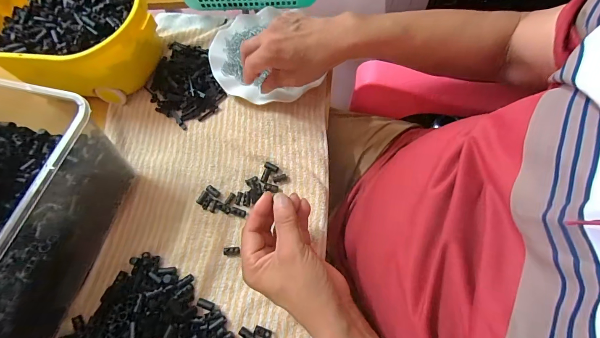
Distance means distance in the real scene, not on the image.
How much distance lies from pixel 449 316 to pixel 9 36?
611 mm

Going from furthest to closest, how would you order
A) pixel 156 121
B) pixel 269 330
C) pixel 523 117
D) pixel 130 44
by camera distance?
1. pixel 156 121
2. pixel 130 44
3. pixel 269 330
4. pixel 523 117

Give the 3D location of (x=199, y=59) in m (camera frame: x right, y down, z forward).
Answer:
(-0.158, -0.172, 0.472)

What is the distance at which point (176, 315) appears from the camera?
0.324 m

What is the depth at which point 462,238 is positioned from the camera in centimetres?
24.3

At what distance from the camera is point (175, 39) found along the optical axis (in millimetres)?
503

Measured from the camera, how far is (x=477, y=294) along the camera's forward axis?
222 millimetres

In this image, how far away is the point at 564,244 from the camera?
0.185 meters

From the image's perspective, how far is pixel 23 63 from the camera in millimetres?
371

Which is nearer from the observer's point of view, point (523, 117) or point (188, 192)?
point (523, 117)

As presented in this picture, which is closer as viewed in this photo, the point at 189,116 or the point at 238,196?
the point at 238,196

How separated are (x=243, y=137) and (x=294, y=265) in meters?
0.219

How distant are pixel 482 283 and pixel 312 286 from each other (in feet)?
0.422

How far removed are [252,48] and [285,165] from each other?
0.151 metres

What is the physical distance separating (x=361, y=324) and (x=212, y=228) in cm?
20.6

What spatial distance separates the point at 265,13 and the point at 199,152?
0.842 feet

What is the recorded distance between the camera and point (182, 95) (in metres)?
0.447

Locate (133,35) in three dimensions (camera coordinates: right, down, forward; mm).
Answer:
(-217, -174, 391)

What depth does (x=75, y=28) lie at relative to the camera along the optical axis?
396 millimetres

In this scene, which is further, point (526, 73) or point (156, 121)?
point (156, 121)

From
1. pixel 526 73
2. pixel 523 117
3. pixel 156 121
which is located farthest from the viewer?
pixel 156 121

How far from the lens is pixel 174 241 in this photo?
1.221 feet

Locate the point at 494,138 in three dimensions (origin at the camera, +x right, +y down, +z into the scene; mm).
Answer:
(174, -27, 269)
